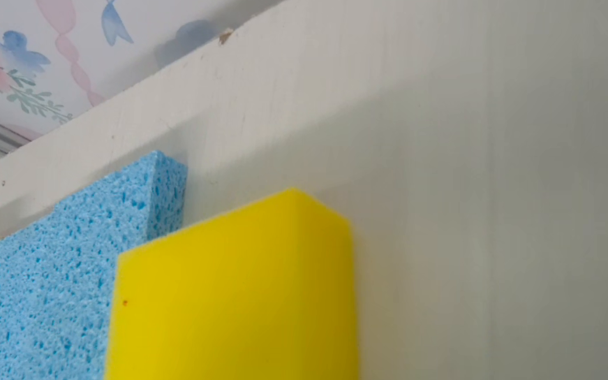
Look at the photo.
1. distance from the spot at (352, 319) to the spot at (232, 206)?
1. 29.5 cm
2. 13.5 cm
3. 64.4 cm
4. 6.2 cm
4.
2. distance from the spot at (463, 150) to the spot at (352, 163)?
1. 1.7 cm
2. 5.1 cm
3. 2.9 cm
3.
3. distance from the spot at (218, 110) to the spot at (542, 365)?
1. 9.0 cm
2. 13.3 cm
2.
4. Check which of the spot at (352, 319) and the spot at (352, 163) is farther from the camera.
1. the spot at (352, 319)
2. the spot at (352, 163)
2.
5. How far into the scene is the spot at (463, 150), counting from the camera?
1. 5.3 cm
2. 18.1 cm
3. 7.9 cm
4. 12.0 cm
4.
